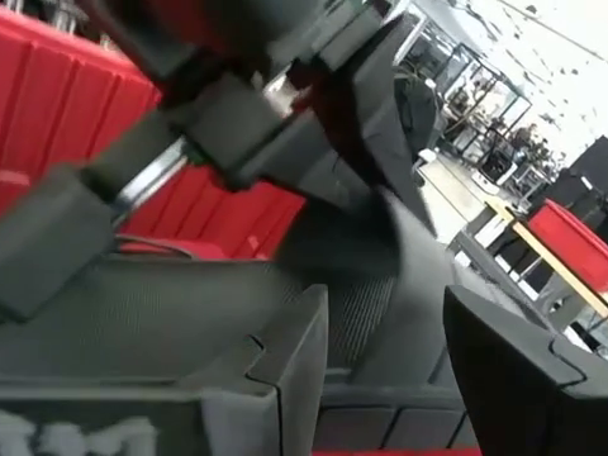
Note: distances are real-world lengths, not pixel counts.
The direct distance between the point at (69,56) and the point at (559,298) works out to 2599 millimeters.
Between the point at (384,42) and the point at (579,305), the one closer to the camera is the point at (384,42).
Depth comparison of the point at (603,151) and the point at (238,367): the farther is the point at (603,151).
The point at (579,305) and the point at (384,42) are 2588 millimeters apart.
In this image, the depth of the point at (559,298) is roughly 2243 millimeters.
